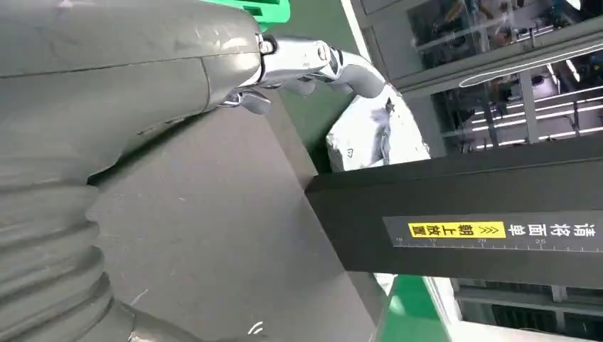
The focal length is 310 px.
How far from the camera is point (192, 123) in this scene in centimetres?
29.9

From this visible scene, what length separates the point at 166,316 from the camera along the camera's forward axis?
24.6cm

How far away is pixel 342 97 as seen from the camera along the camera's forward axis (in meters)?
0.620
